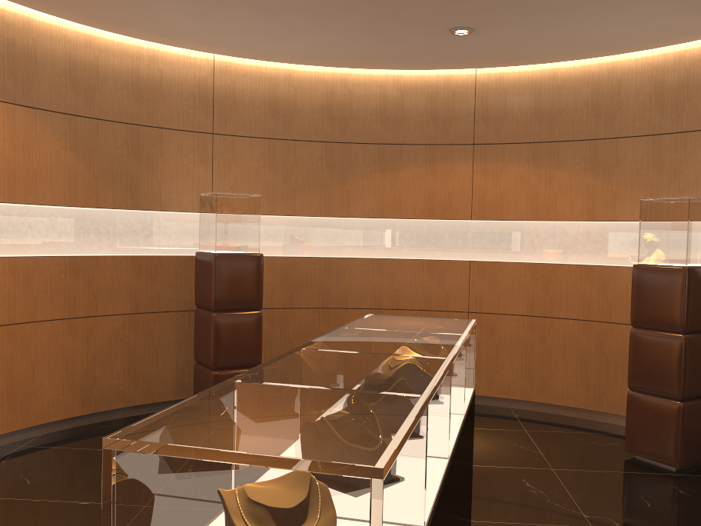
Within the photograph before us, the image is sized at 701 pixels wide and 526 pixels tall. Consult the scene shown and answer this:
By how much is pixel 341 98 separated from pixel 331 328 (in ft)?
7.56

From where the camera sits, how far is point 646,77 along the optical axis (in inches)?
234

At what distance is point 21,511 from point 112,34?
385cm

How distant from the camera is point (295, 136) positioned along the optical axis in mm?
6739

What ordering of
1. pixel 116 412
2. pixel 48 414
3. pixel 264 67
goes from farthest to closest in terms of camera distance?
pixel 264 67, pixel 116 412, pixel 48 414

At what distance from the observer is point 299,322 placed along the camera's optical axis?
6826 millimetres

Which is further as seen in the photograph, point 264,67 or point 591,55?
point 264,67

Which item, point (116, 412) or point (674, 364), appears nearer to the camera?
point (674, 364)

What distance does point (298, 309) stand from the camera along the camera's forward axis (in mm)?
6819

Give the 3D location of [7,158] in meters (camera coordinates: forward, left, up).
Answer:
(5.11, 2.57, 0.78)

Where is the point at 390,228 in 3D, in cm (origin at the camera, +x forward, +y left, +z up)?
(690, -41, 35)

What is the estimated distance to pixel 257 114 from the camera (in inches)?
260

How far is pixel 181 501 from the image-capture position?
1.38 m

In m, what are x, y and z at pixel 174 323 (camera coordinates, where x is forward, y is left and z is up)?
(6.30, 1.63, -0.56)

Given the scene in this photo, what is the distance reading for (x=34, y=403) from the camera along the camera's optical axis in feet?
17.6

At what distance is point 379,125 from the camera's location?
6.86 meters

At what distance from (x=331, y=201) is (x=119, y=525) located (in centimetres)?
556

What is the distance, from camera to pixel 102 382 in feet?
19.2

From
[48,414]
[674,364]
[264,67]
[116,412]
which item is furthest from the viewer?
[264,67]

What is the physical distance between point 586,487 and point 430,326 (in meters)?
2.11

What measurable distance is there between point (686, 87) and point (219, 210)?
4.02 metres

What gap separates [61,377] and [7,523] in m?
1.87
